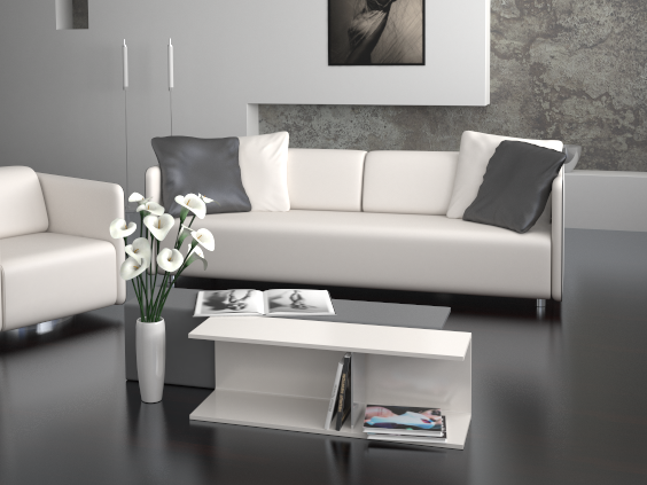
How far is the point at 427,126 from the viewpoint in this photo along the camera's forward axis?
7.87 m

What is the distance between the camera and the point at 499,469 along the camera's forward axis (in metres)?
3.37

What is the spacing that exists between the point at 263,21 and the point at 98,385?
14.4 feet

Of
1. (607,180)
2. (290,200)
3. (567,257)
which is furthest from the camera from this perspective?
(607,180)

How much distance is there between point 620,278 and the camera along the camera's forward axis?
19.5 feet

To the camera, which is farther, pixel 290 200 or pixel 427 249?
pixel 290 200

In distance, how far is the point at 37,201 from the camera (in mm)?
5263

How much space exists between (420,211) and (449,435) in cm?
239

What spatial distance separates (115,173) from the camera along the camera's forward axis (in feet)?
27.4

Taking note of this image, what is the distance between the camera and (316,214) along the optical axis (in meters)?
5.76

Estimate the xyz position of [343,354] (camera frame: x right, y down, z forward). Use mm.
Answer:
(70, 410, 3849)

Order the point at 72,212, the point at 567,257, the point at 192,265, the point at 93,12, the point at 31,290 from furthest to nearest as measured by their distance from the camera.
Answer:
1. the point at 93,12
2. the point at 567,257
3. the point at 192,265
4. the point at 72,212
5. the point at 31,290

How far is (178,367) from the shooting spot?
13.3 feet

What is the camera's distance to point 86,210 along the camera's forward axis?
16.7 feet

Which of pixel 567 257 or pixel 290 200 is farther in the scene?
pixel 567 257

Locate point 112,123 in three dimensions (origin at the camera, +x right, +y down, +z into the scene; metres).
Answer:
(-1.75, -0.99, 8.28)

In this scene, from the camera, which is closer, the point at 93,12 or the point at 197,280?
the point at 197,280

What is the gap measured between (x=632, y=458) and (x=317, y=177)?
2.90 metres

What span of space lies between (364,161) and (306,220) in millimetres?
654

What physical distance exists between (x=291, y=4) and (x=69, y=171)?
243cm

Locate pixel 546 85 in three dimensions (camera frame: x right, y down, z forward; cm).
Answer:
(165, -117, 757)

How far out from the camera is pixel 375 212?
5.91m

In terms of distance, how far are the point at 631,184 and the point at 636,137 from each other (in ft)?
1.36
